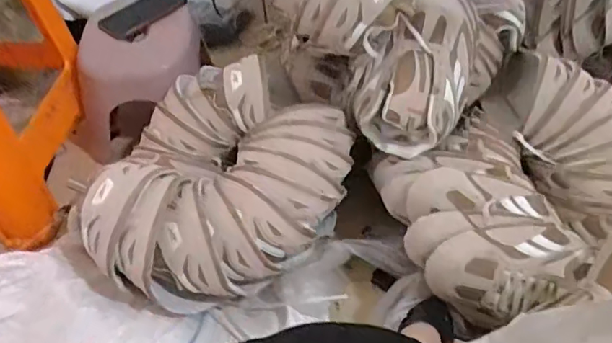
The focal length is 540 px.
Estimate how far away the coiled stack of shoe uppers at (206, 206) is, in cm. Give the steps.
Edges: (281, 69), (110, 276)
Real span: about 38.7 cm
Span in the image = sqrt((281 - 110)^2 + (276 - 69)^2) = 268 px
Distance = focal length * real span / span in the image = 540 * 38.7 / 268 = 78.0 cm
